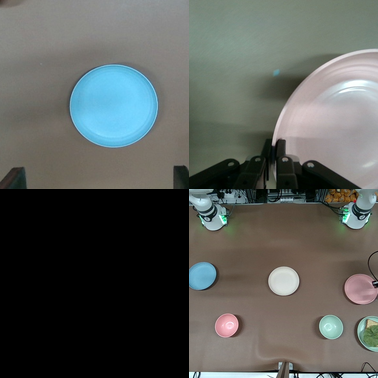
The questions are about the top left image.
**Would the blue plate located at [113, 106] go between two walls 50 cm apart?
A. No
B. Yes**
B

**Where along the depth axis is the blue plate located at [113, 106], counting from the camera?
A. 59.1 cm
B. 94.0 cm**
A

